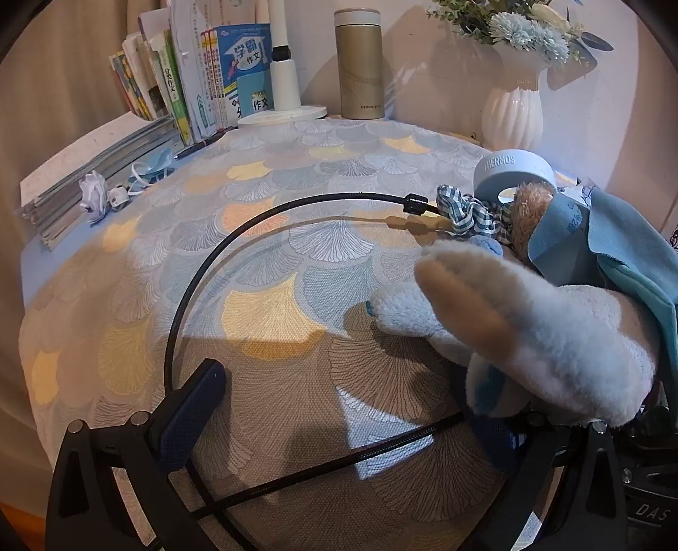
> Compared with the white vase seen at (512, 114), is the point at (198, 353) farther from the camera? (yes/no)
no
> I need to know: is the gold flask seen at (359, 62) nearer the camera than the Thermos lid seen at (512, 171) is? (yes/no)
no
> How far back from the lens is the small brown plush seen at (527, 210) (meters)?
0.122 meters
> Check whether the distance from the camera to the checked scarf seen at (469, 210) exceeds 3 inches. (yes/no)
yes
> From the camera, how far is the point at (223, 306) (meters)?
0.134 meters
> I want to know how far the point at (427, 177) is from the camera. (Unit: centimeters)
23.2 centimeters
